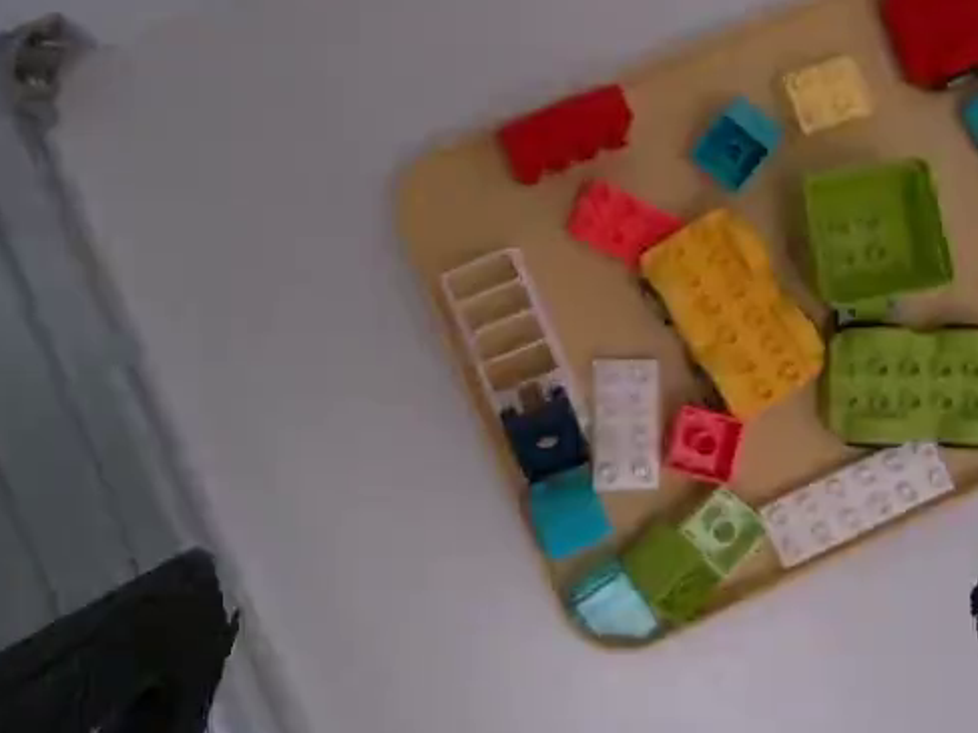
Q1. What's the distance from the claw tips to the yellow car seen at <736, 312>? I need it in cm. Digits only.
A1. 29.6

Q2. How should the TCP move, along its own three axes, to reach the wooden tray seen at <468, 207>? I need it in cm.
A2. left 6.9; down 5.8; forward 31.4

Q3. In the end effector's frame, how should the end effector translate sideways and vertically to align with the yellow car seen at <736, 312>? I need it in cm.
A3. right 6.5; down 9.7

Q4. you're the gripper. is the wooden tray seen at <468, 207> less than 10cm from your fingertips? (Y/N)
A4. N

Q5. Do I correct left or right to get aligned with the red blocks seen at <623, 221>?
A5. right

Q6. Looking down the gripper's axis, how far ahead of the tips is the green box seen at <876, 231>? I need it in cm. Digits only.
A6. 29.7

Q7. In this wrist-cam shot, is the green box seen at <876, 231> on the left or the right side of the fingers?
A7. right

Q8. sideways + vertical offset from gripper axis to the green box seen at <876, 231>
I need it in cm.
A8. right 13.6; down 6.5

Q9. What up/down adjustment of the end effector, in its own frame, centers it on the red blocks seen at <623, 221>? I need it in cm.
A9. down 6.2

